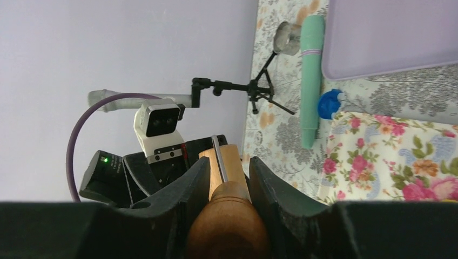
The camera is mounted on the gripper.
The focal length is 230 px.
Suppose someone exchanges the positions of the small rolling pin at pixel 228,231 and the teal tube at pixel 312,31; where would the small rolling pin at pixel 228,231 sit relative to the teal tube at pixel 312,31 in the photo, right or left?
Options: right | left
right
Does the teal tube at pixel 312,31 lie within pixel columns width / 2 to width?
Options: no | yes
yes
